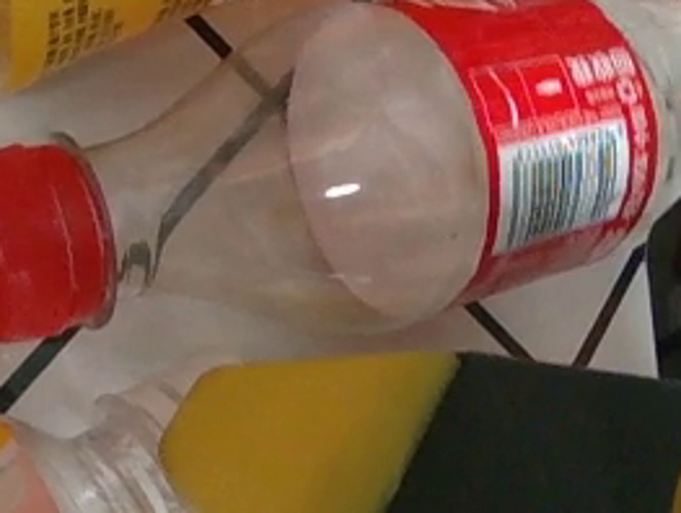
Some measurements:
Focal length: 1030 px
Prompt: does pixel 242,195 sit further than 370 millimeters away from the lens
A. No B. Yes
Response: A.

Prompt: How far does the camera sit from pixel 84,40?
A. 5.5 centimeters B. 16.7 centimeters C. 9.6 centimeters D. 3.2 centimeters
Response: B.

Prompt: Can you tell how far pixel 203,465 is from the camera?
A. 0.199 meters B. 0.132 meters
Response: B.

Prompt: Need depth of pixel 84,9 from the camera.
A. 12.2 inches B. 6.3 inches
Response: B.

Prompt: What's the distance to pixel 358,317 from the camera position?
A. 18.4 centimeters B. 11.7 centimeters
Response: A.

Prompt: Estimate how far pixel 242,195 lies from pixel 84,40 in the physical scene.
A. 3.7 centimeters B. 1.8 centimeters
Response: A.

